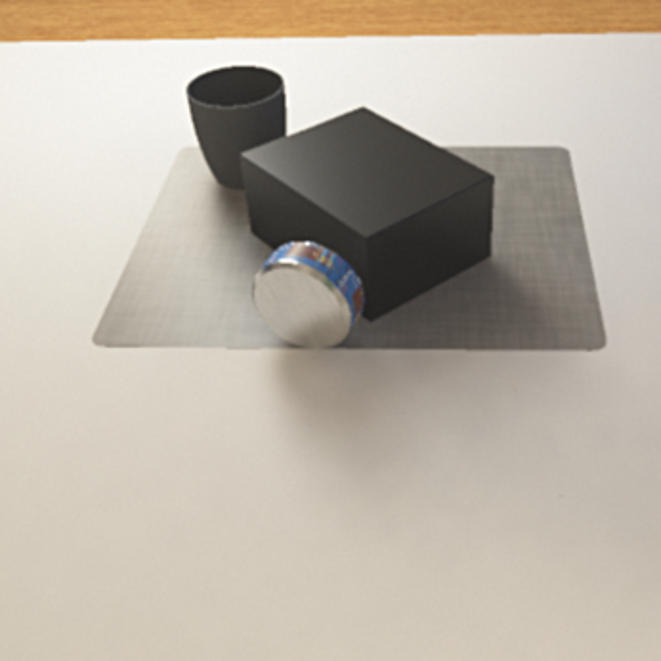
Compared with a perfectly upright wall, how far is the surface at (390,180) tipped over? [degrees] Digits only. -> 90
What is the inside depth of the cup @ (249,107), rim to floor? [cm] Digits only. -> 9
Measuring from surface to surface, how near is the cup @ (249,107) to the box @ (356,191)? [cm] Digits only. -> 5
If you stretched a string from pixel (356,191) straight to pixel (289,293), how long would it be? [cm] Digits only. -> 11
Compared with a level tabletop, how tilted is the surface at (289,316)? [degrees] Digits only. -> 90
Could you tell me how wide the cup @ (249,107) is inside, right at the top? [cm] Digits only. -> 9
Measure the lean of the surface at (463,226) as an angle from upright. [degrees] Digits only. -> 0
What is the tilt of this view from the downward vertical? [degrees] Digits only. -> 50
